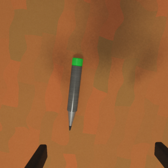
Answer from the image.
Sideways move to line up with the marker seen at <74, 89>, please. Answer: 3.3 centimeters to the left.
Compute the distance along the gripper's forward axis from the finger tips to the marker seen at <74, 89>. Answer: Estimated 10.5 centimeters.
